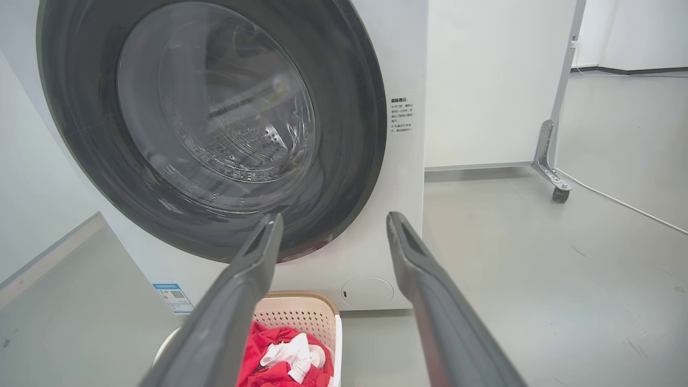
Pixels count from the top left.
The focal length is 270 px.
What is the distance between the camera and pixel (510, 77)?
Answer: ~87.1 cm
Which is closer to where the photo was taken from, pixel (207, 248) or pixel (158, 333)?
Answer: pixel (207, 248)
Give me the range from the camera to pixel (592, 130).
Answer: ~138.9 cm
